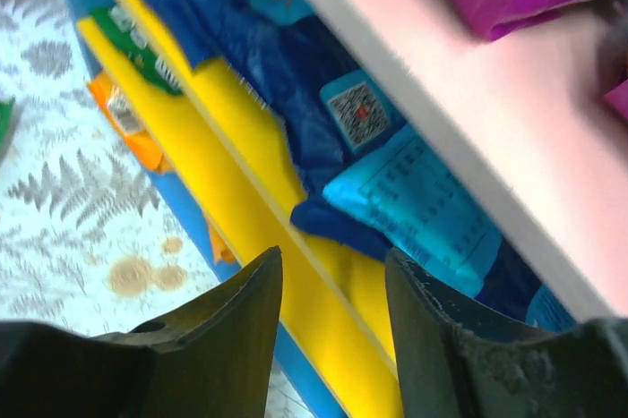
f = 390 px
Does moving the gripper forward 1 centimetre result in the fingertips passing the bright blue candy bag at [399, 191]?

No.

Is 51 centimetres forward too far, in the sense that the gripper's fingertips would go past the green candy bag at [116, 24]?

Yes.

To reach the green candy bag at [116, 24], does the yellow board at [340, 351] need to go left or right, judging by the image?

Left.

